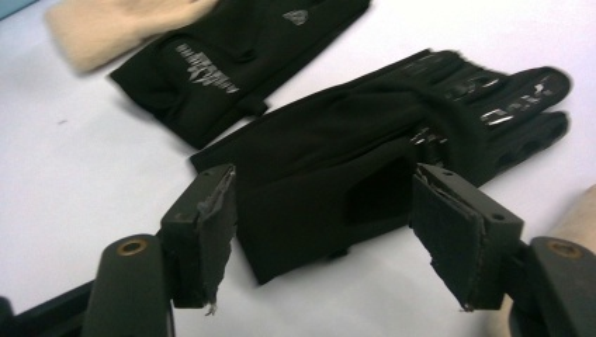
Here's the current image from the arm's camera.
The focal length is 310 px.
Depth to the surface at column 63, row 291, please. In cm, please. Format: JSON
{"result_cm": 15.1}
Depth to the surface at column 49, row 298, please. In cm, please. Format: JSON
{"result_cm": 15.0}
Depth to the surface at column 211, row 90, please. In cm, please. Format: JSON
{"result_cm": 18.8}
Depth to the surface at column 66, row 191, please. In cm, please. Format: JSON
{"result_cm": 18.0}
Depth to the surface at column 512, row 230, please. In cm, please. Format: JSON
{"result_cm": 6.5}
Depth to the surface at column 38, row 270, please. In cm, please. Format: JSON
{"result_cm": 15.7}
